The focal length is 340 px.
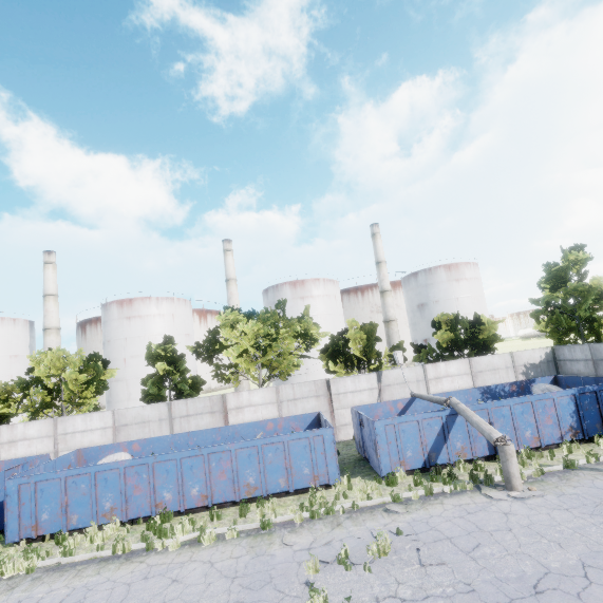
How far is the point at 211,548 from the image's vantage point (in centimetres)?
960

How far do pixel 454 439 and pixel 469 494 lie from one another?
2.75 meters

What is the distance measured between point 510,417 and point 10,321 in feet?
213

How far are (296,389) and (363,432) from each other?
19.4 feet

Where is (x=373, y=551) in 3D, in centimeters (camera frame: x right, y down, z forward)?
(176, 612, 790)

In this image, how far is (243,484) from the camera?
12411 mm

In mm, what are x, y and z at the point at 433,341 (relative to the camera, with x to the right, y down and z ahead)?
(21445, 6728, 53575)

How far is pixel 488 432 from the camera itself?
1107 centimetres

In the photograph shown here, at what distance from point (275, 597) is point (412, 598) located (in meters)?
2.92

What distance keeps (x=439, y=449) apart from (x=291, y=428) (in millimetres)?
7189

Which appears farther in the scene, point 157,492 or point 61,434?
point 61,434

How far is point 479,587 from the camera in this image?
21.1 ft

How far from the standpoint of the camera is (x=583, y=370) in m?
19.3

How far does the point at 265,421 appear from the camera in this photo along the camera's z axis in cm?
1691

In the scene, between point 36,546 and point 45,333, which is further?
point 45,333

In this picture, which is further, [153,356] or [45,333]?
[45,333]

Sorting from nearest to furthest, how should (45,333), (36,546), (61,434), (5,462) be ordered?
1. (36,546)
2. (5,462)
3. (61,434)
4. (45,333)

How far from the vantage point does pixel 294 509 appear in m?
11.1

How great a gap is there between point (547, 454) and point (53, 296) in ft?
190

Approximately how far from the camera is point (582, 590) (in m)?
5.95

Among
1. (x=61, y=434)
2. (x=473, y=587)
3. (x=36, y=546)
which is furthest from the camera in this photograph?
(x=61, y=434)

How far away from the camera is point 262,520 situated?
10215 millimetres

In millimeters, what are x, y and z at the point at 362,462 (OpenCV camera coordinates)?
(2873, 7528, 15291)
